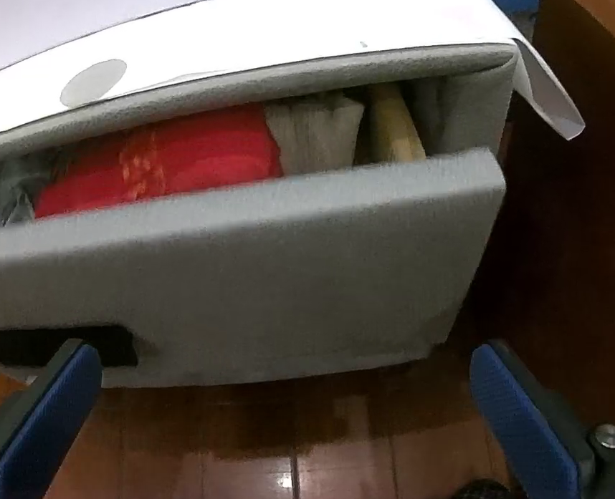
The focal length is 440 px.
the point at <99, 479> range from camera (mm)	486
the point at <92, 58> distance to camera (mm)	169
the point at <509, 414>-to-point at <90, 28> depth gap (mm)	95
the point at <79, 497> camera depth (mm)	472
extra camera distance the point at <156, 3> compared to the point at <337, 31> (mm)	27
